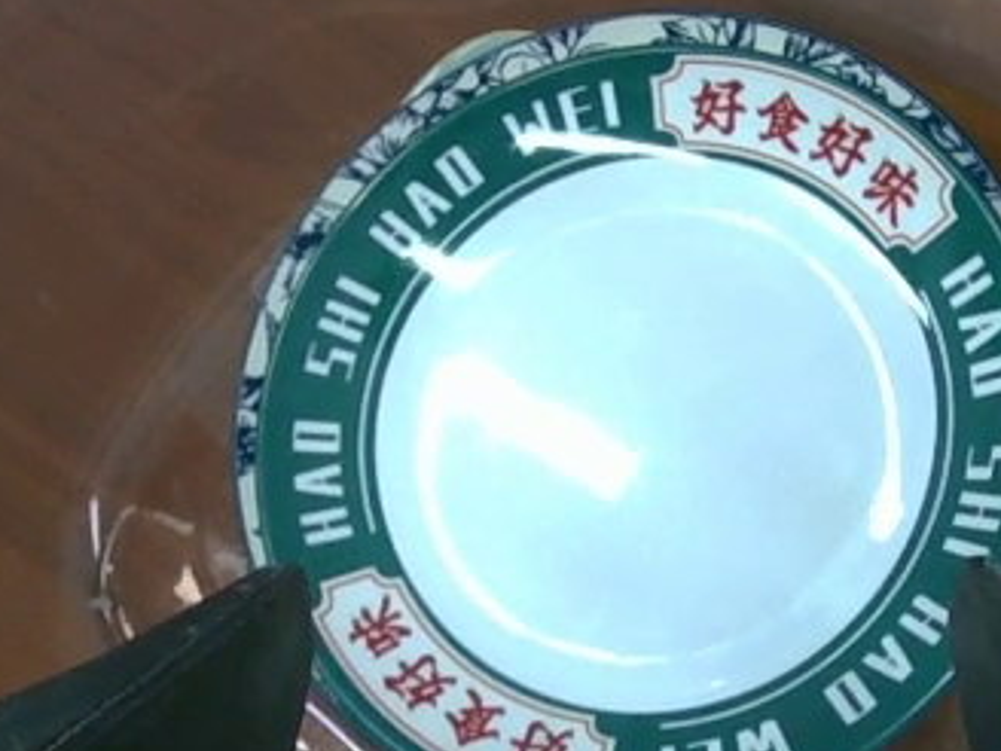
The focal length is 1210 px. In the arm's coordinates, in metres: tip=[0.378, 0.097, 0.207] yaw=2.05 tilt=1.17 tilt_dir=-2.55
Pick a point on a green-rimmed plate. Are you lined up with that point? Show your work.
Green-rimmed plate: pixel (651, 389)
Going straight down, the gripper lands at: (783, 682)
Offset right in the image ≈ -0.033 m
Offset up in the image ≈ 0.076 m
Image right, in the arm's axes = (cos(yaw), sin(yaw)) = (cos(2.05), sin(2.05)) = (-0.461, 0.887)
Image up, in the arm's axes = (-sin(yaw), cos(yaw)) = (-0.887, -0.461)
Move = offset right × image right + offset up × image up = -0.033 × (-0.461, 0.887) + 0.076 × (-0.887, -0.461) = (-0.052, -0.064) m
New position = tip + move = (0.378, 0.097) + (-0.052, -0.064) = (0.326, 0.033) m
Distance to move = √((-0.052)² + (-0.064)²) = 0.082 m
Lined up (within 0.02 m)? 0.082 ≥ 0.02, so no
